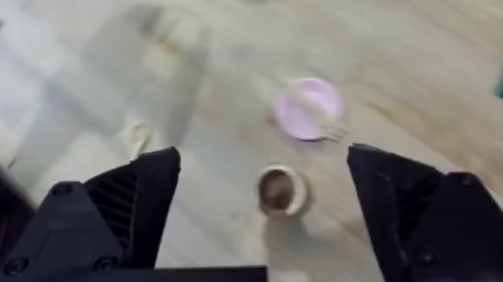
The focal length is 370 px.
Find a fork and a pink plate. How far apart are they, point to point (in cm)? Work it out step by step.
Fork: at (326, 126), depth ~ 44.4 cm
Pink plate: at (299, 112), depth ~ 46.2 cm
Offset in the image plane ~ 3.5 cm
Depth offset = 46.2 - 44.4 = 1.8 cm
Distance = sqrt(offset in the image plane**2 + depth offset**2) = sqrt(3.5**2 + 1.8**2) = 3.9 cm
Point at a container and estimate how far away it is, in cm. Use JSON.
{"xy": [280, 191], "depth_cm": 40.3}
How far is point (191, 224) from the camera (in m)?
0.464
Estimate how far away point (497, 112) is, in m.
0.423
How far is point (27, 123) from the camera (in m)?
0.541
